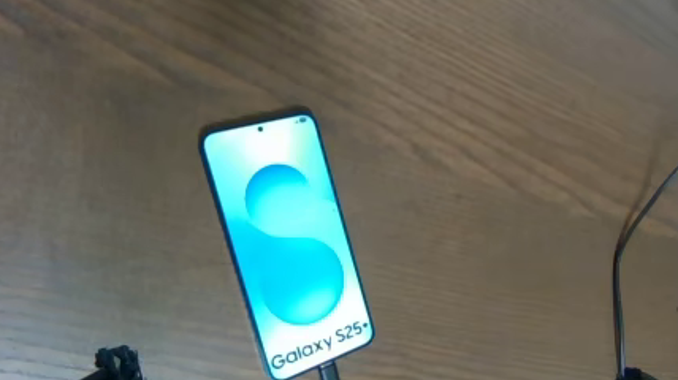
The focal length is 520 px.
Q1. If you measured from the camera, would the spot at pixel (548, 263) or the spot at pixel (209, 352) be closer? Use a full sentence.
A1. From the camera's viewpoint, the closer of the spot at pixel (548, 263) and the spot at pixel (209, 352) is the spot at pixel (209, 352).

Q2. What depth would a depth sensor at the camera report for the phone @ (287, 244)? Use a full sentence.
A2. In this image, the depth of the phone @ (287, 244) is roughly 31.7cm.

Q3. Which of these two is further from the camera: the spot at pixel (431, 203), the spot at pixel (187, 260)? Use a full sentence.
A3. Of the spot at pixel (431, 203) and the spot at pixel (187, 260), the one farther from the camera is the spot at pixel (431, 203).

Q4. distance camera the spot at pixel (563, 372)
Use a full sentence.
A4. The z-distance from the camera to the spot at pixel (563, 372) is 41.3cm.

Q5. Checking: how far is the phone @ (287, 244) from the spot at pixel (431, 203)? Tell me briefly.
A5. Straight-line distance, the phone @ (287, 244) to the spot at pixel (431, 203): 11.8cm.

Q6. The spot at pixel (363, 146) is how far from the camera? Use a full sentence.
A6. From the viewpoint of this photo, the spot at pixel (363, 146) is 35.7cm away.

